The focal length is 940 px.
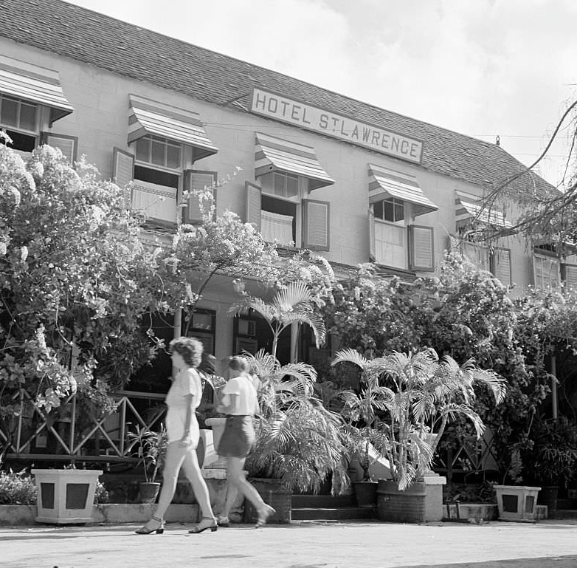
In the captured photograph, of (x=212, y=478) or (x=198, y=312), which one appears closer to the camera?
(x=212, y=478)

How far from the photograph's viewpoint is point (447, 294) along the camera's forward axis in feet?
48.6

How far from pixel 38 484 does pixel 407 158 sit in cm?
1053

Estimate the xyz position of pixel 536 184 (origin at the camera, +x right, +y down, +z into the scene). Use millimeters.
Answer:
(2088, -841, 7909)

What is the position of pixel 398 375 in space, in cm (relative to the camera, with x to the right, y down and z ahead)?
(147, 122, 1259)

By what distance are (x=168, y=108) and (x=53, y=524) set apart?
301 inches

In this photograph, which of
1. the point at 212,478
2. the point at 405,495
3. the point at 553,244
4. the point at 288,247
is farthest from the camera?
the point at 288,247

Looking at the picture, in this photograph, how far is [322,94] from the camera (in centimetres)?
1951

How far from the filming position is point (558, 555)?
23.1 ft

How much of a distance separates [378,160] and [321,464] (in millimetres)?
8163

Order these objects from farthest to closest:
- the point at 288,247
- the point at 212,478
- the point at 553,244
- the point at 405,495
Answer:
the point at 288,247
the point at 405,495
the point at 212,478
the point at 553,244

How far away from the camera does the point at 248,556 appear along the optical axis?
6124mm

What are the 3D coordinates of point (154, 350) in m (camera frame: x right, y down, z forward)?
(-1.73, 0.86, 12.16)

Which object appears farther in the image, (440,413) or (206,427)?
(440,413)

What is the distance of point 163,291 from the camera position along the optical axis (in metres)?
11.9

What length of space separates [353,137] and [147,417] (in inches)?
262

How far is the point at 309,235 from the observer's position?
51.6ft

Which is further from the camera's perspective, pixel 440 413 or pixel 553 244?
pixel 440 413

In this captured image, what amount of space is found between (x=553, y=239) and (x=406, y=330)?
6.24 m

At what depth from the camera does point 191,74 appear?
16.4 m

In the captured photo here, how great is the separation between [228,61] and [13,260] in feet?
29.3

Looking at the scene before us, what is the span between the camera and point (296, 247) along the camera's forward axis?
624 inches

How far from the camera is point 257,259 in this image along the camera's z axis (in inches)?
508
